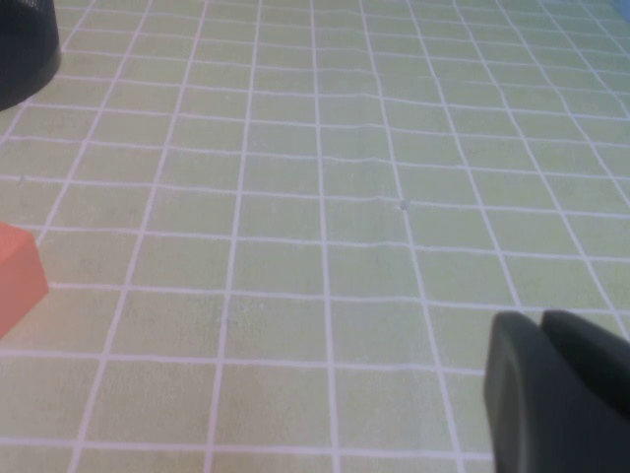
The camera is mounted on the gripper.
Which of the point at (50, 367) and the counter at (315, 197) is the camera farther from? Reply in plain English.
The counter at (315, 197), I'd say.
How far away from the viewer does the point at (125, 374) sit? Reply in plain English.
About 0.241 m from the camera.
Give me the range from the camera to the point at (51, 221). Reply in plain English.
0.301 m.
Can you see whether the point at (252, 217) or the point at (47, 56) is farther from the camera? Reply in plain English.
The point at (47, 56) is the farther one.
